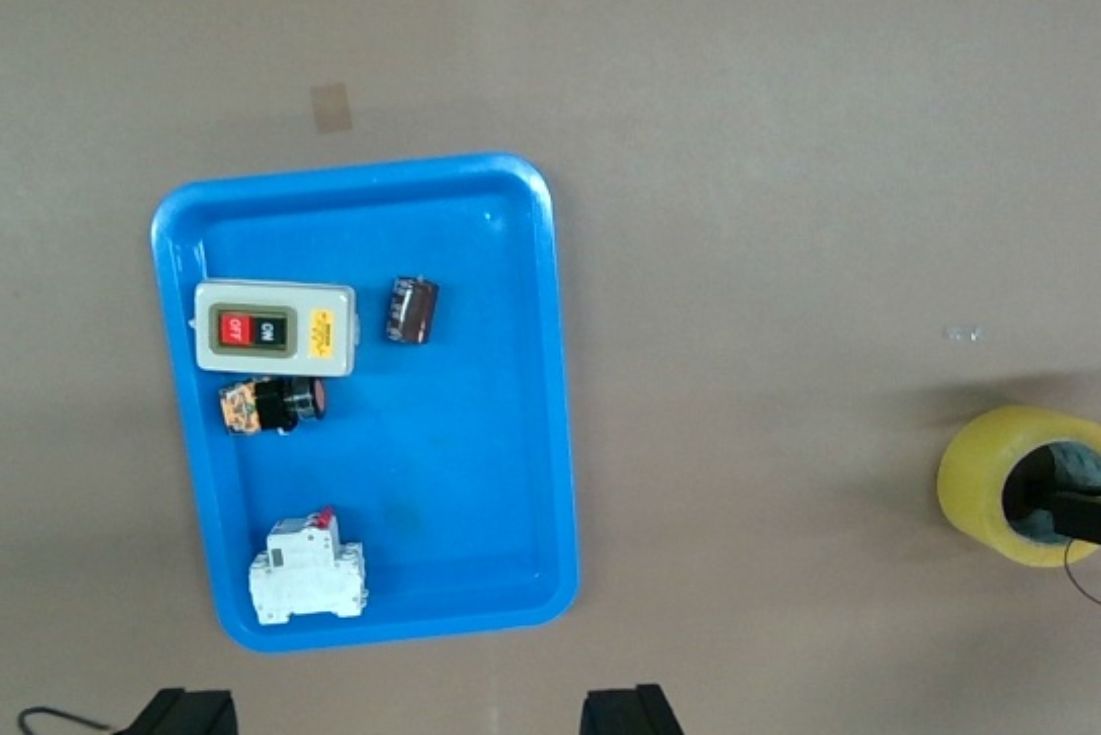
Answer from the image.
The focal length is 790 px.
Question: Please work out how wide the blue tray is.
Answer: Looks like 261 millimeters.

